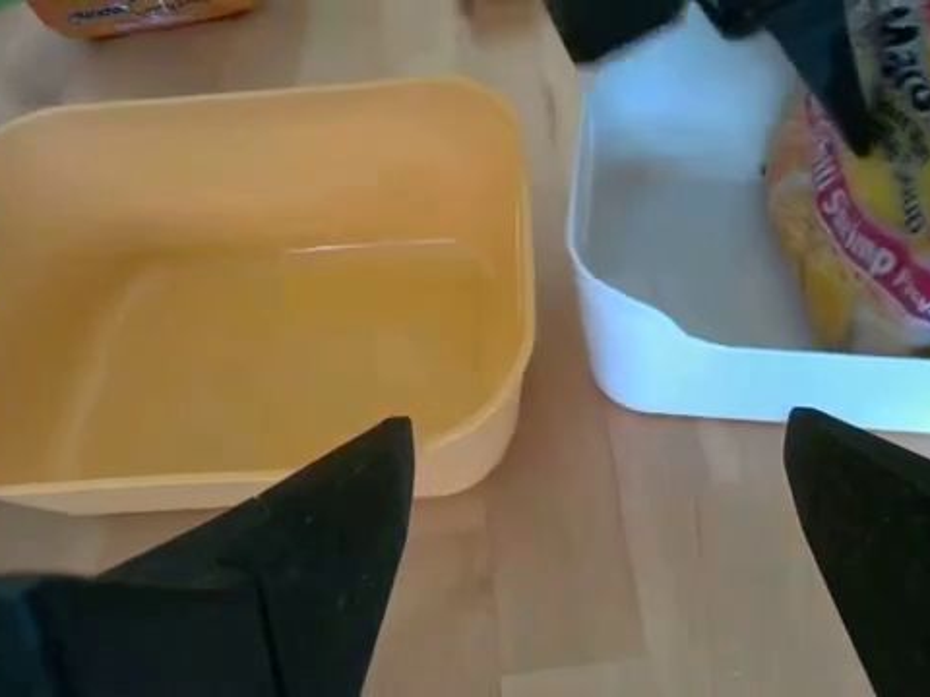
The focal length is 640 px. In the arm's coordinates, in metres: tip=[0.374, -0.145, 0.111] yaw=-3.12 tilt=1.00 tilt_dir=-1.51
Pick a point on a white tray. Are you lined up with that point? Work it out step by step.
White tray: pixel (785, 378)
Going straight down, the gripper lands at: (581, 622)
Offset right in the image ≈ 0.065 m
Offset up in the image ≈ 0.059 m
Image right, in the arm's axes = (cos(yaw), sin(yaw)) = (cos(-3.12), sin(-3.12)) = (-1.000, -0.022)
Image up, in the arm's axes = (-sin(yaw), cos(yaw)) = (0.022, -1.000)
Move = offset right × image right + offset up × image up = 0.065 × (-1.000, -0.022) + 0.059 × (0.022, -1.000) = (-0.064, -0.060) m
Goal = tip + move = (0.374, -0.145) + (-0.064, -0.060) = (0.310, -0.205) m
Distance to move = √((-0.064)² + (-0.060)²) = 0.088 m
Lined up (within 0.02 m)? 0.088 ≥ 0.02, so no
